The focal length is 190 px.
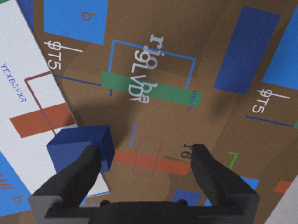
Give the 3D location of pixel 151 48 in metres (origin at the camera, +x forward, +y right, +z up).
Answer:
(0.136, 0.002, 0.046)

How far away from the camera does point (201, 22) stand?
0.422ft

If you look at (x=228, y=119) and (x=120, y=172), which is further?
(x=120, y=172)

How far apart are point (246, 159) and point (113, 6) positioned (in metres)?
0.170

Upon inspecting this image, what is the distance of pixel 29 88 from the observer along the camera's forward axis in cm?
14.7

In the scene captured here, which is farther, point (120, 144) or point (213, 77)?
point (120, 144)

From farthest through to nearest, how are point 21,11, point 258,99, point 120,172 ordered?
point 120,172
point 258,99
point 21,11

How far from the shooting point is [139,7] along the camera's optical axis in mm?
125

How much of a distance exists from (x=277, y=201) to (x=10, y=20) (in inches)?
11.26

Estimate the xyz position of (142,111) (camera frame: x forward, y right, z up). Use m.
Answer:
(0.155, -0.006, 0.001)

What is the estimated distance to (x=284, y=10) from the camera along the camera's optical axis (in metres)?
0.125

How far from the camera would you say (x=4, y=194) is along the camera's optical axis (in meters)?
0.192

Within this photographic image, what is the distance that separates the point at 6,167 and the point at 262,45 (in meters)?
0.244

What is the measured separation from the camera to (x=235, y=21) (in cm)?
12.8

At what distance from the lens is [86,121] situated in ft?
0.524

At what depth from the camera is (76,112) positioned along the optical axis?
0.156 m

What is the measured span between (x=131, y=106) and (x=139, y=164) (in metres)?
0.060
